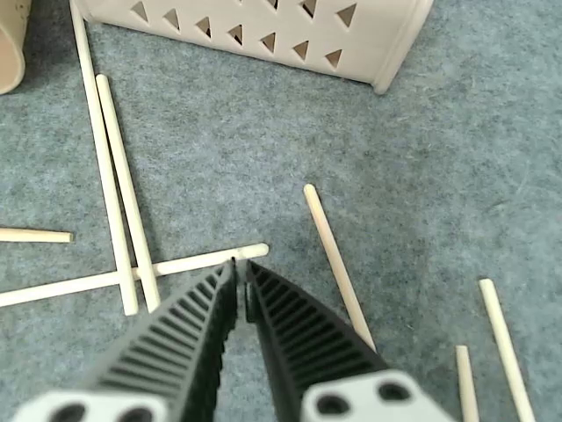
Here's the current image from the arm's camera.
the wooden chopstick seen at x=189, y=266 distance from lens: 0.178 m.
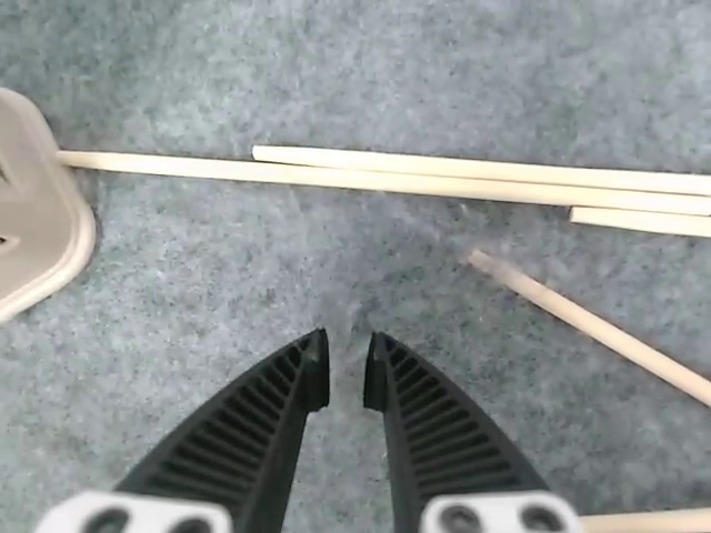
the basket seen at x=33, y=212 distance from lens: 0.137 m.
